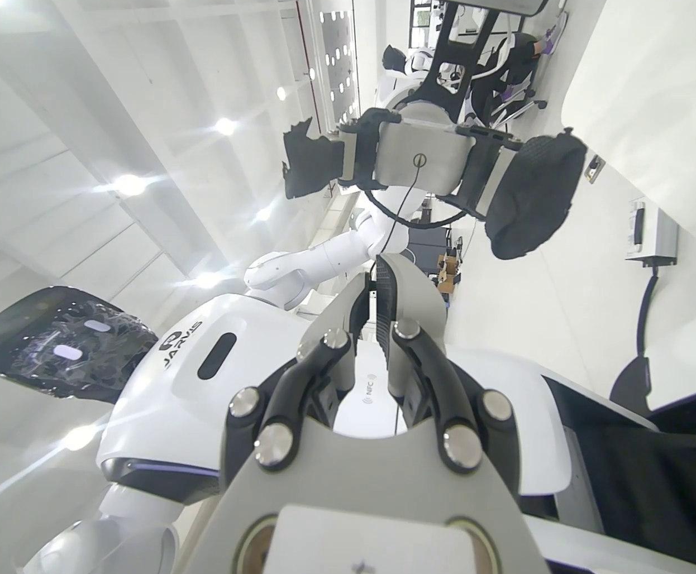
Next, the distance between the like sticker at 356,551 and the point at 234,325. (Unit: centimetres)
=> roughly 41 centimetres
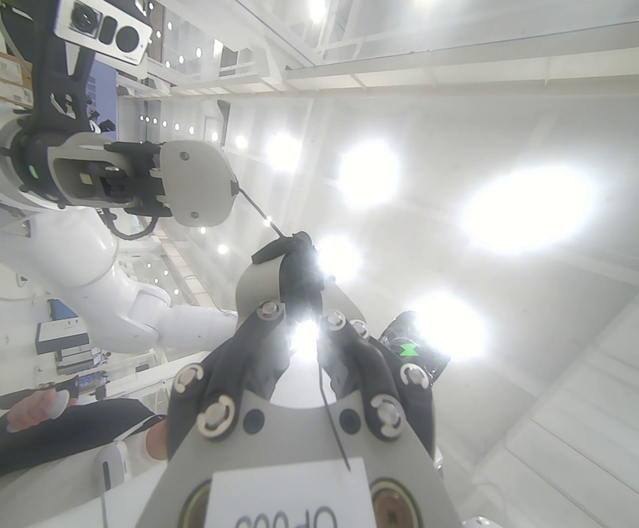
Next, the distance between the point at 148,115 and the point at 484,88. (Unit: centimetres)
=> roughly 786 centimetres
